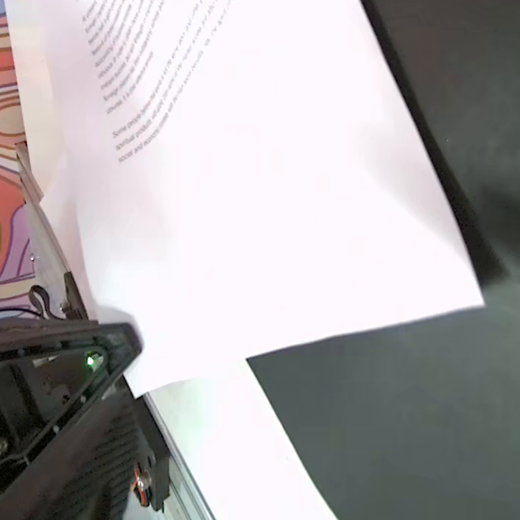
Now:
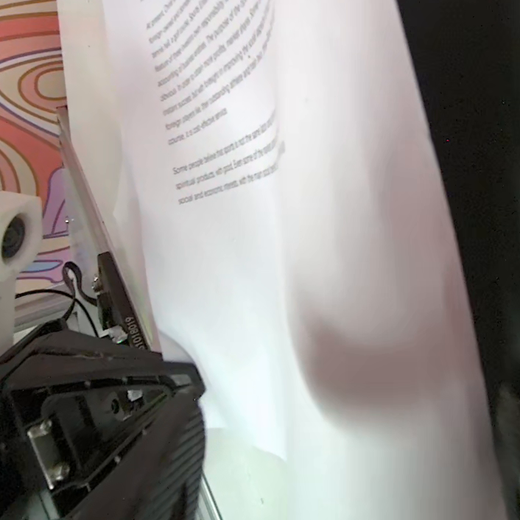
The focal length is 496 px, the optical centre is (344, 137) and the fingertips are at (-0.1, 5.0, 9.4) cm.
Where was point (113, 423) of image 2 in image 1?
[56, 405]
